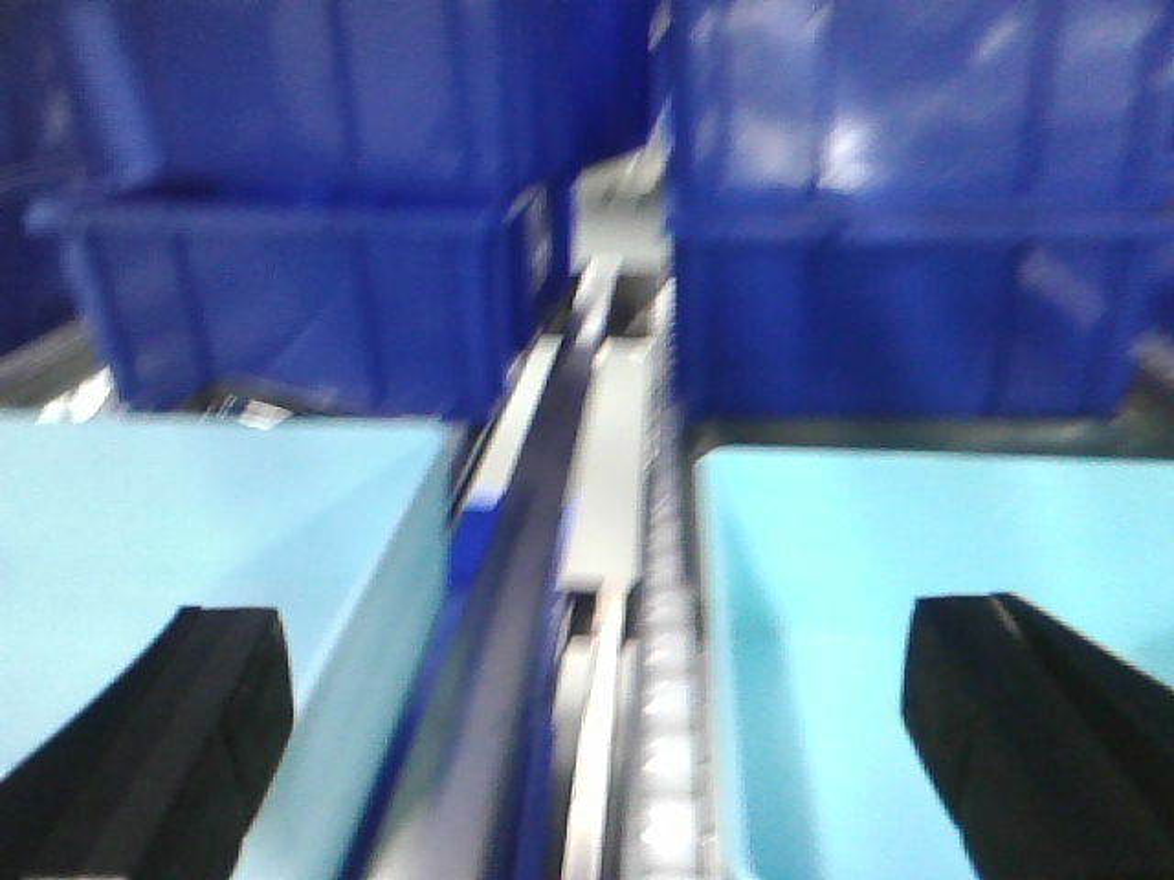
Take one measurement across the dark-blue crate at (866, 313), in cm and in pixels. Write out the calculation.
Real size ≈ 31.6 cm
Edge pixels: (677, 313), (1147, 313)
Apparent size = 1147 − 677 = 470 px
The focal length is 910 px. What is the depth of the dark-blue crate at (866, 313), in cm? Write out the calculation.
Depth = focal length × real size / apparent size = 910 × 31.6 / 470 = 61.2 cm
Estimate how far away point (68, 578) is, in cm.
45.1
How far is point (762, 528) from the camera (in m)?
0.420
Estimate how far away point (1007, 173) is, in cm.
61.3
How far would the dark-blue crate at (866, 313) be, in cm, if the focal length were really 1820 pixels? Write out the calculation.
Depth = focal length × real size / apparent size = 1820 × 31.6 / 470 = 122.4 cm
